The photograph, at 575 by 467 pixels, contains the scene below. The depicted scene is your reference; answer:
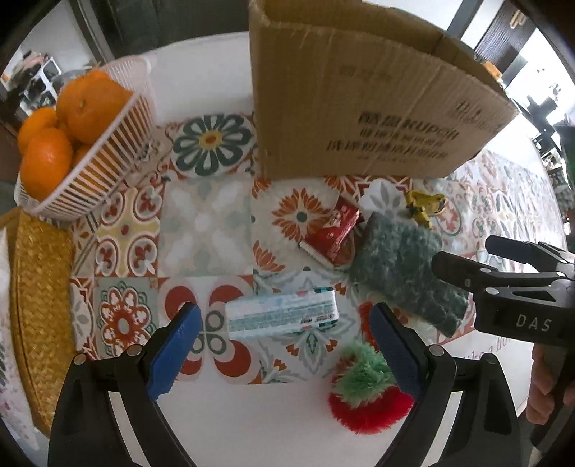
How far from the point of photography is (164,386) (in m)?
0.064

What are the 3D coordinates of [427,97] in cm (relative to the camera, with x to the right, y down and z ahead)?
(9.3, -9.6, 9.7)

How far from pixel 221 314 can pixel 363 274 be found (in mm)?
126

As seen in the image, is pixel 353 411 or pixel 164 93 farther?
pixel 164 93

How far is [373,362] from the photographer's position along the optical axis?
143mm

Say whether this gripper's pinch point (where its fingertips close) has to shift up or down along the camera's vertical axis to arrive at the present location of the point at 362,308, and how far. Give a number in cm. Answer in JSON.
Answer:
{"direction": "down", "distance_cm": 2.4}

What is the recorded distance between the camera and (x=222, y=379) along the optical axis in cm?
16.6

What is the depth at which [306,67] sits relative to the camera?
84mm

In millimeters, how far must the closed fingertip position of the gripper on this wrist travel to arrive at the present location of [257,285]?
62

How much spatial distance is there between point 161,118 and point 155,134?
0.095 ft

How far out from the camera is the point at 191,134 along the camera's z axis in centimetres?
22.2

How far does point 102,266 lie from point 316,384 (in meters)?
0.250

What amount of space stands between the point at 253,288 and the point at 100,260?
0.178 m

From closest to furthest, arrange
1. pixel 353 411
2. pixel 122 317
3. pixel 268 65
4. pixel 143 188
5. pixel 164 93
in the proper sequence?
pixel 268 65 → pixel 353 411 → pixel 122 317 → pixel 143 188 → pixel 164 93

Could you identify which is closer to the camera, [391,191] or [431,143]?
[431,143]

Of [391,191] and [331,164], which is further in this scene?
[391,191]

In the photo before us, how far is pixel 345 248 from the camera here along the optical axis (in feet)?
0.656

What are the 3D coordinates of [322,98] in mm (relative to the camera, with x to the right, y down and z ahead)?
(22, -85, 108)

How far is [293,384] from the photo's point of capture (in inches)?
6.65

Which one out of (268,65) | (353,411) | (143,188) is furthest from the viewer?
(143,188)

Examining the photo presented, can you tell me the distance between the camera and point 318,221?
0.671 feet

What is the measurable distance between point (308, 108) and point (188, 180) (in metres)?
0.147

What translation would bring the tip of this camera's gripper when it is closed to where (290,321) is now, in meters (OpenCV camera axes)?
(0.004, 0.013, 0.002)

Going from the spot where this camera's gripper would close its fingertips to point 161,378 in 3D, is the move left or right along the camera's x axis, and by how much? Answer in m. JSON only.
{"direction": "left", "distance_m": 0.047}

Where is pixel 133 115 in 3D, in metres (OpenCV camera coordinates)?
(-0.158, -0.134, 0.160)

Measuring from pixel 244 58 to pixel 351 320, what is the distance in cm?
40.7

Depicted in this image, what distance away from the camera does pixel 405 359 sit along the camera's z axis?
0.234ft
